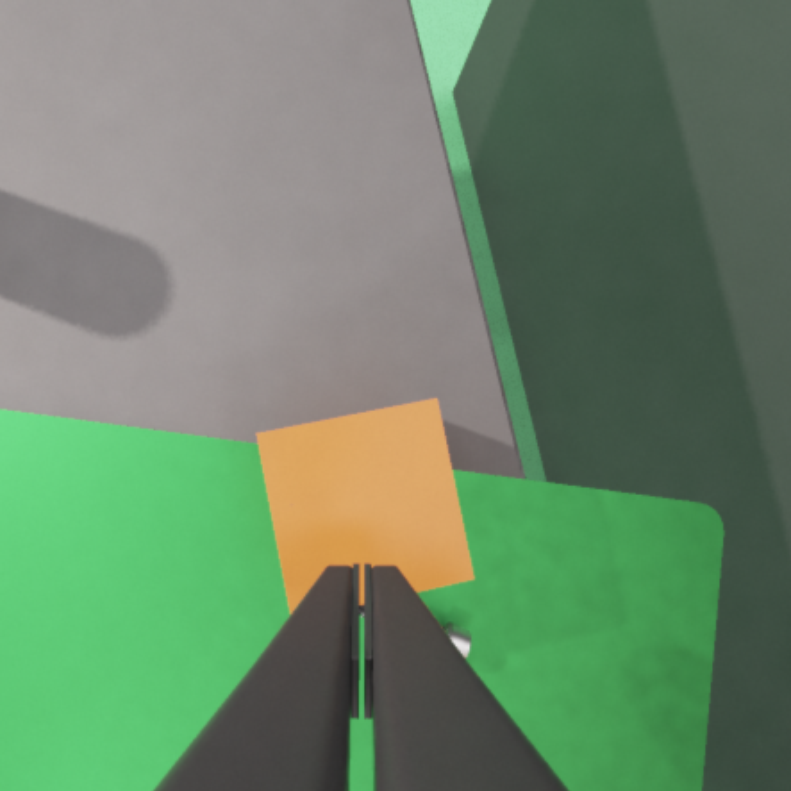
pixel [725, 400] horizontal side vs hand: Right.
the block along-axis offset from the gripper tips: 3 cm.
pixel [631, 652] depth value: 21 cm.
pixel [725, 400] distance along gripper axis: 33 cm.
pixel [631, 652] offset left or right of the gripper: 9 cm to the right.
